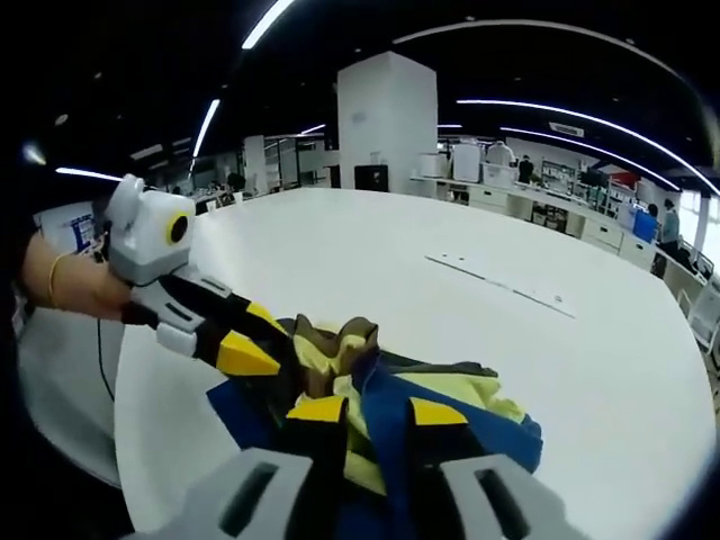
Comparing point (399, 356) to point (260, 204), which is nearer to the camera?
point (399, 356)

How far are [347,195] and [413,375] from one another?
46.90 inches

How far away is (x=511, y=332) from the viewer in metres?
0.253

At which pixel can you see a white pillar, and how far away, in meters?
(386, 118), 2.261 meters

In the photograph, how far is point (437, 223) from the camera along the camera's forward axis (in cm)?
66.6

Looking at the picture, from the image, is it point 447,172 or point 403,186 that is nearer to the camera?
point 447,172

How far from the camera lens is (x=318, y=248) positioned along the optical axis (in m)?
0.506

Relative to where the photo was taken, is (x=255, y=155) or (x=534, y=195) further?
(x=255, y=155)

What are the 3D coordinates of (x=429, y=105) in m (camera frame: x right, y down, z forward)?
(0.783, -2.498, 2.476)

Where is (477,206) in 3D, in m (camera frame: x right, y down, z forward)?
(0.996, -0.764, 1.991)

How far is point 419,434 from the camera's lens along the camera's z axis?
7.6 centimetres

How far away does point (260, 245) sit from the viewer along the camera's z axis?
55.0cm

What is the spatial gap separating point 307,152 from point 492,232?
19.777ft

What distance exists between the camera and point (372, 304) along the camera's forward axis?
1.040 feet

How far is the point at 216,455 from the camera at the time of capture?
12.5 centimetres

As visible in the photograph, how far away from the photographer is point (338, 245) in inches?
20.22

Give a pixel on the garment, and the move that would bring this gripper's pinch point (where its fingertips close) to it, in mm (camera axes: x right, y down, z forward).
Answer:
(449, 394), offset (43, 19, 19)

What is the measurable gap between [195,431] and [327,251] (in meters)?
0.412

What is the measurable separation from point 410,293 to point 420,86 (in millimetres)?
3355

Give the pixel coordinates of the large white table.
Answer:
[585,372]
